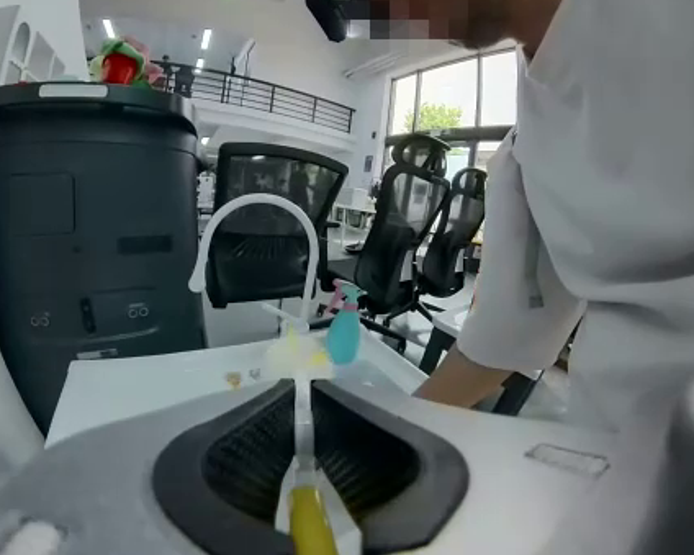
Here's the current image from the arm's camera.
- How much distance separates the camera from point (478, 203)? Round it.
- Approximately 148 cm
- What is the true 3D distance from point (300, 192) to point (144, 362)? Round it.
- Approximately 72 cm
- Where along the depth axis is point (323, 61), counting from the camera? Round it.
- Approximately 480 cm
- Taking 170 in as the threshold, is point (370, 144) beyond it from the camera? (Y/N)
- Y
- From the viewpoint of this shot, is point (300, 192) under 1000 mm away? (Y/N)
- Y
